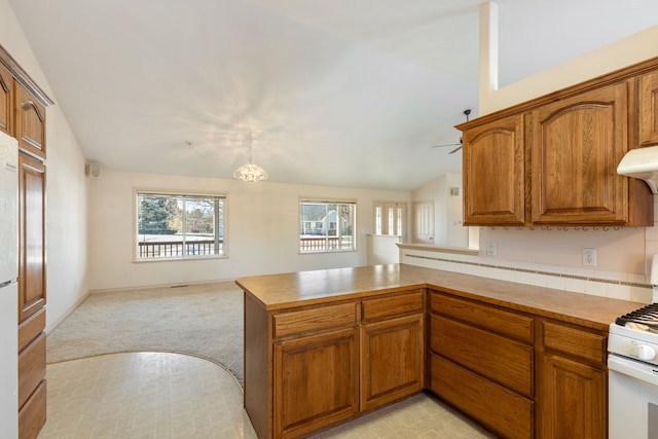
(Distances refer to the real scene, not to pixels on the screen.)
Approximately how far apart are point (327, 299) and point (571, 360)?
1.24 metres

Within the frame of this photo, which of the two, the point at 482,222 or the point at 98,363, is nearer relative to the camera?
the point at 482,222

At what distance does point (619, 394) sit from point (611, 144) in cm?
120

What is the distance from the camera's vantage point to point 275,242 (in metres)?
7.02

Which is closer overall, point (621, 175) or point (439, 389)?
point (621, 175)

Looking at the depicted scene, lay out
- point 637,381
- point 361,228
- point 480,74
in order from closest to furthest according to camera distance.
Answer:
point 637,381 < point 480,74 < point 361,228

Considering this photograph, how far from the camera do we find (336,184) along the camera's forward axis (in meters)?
7.62

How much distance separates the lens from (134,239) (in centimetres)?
576

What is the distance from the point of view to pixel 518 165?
1984 mm

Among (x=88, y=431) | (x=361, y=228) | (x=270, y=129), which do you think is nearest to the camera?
(x=88, y=431)

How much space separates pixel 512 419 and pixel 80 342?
13.6 ft

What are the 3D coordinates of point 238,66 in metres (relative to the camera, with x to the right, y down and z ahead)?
(-1.05, -1.76, 3.44)

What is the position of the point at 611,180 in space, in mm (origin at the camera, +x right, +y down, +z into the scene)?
(1484, -205, 1574)

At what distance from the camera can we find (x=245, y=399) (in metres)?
2.13

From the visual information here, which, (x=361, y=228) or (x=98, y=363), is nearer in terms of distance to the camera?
(x=98, y=363)

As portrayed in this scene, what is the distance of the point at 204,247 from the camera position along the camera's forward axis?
21.3ft

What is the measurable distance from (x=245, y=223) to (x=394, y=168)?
3695mm

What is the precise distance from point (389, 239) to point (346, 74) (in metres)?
4.08

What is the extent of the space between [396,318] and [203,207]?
5.52 metres

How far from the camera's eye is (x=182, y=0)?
258cm

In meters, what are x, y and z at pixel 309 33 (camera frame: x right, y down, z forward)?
(-0.20, -1.91, 3.08)

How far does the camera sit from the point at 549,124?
1.83m

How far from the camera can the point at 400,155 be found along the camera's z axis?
656 centimetres
